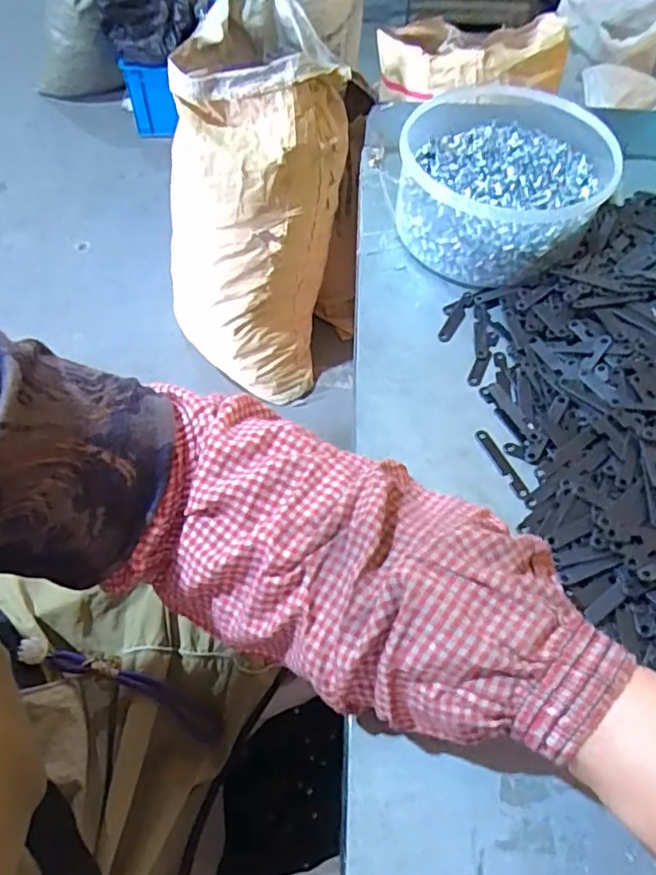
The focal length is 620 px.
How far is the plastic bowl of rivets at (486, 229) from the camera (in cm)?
47.1
